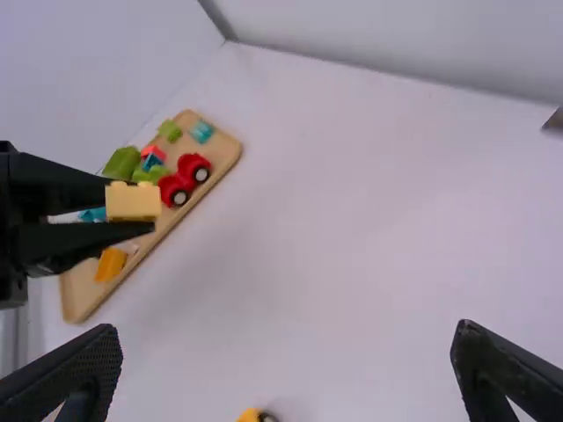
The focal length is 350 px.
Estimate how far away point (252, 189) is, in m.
0.473
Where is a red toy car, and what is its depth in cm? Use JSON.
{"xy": [177, 186], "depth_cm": 51.7}
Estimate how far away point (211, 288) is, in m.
0.410
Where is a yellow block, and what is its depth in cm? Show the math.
Position in the image: (127, 202)
Edge pixels: (106, 200), (160, 200)
Apparent size = 160 - 106 = 54 px
Real size ≈ 3.2 cm
Distance = focal length × real size / apparent size = 350 × 3.2 / 54 = 20.7 cm
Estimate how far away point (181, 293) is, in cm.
43.3
